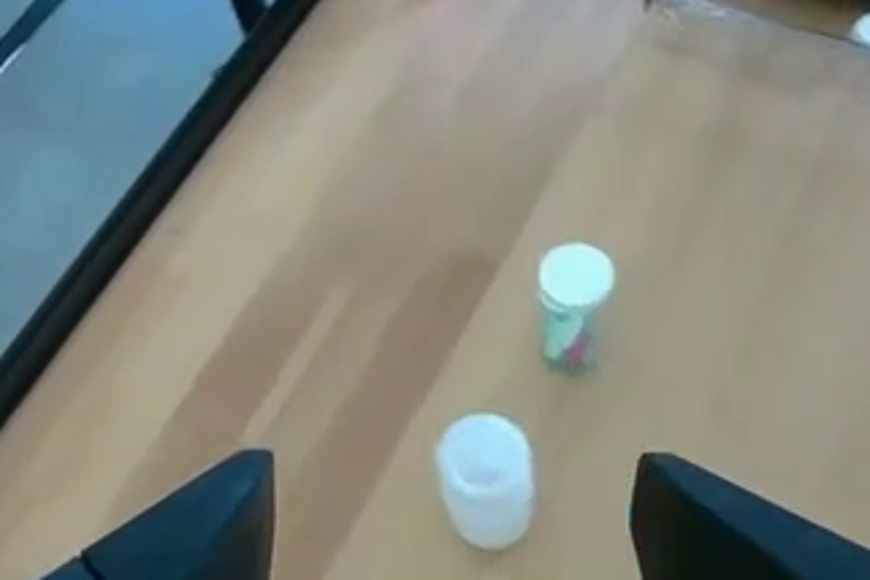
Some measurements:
<question>After mirroring the image top-to-bottom, which would appear higher, the white bottle at <483, 448> or the small bottle at <573, 264>?</question>
<answer>the white bottle</answer>
<question>Would the small bottle at <573, 264> be left of centre in a horizontally flipped copy of this image?</question>
<answer>yes</answer>
<question>On which side should I place a label so it sits over the small bottle at <573, 264>, left or right?</question>
<answer>right</answer>
